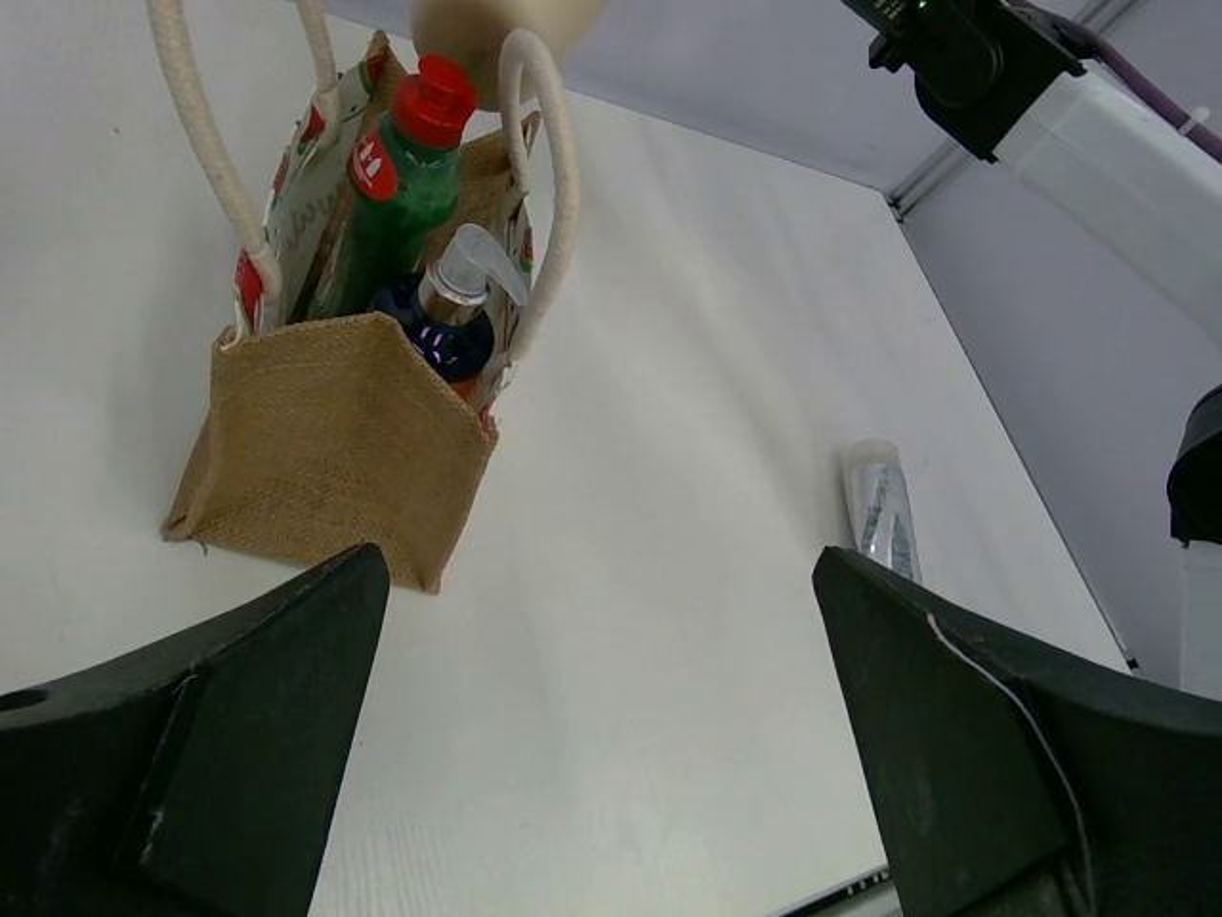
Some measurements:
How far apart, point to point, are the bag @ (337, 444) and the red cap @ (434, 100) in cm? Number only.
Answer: 15.3
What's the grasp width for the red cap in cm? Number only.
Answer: 2.8
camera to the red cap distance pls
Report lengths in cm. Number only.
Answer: 29.6
